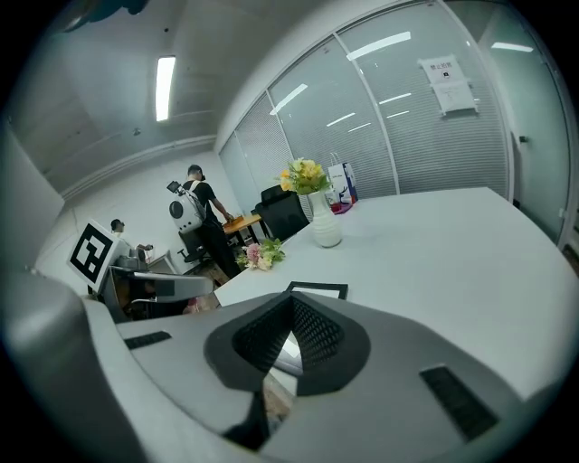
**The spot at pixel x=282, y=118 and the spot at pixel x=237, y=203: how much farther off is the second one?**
2.04 m

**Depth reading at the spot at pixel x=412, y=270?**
0.24 m

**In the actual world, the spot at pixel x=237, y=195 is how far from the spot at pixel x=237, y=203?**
0.28 m

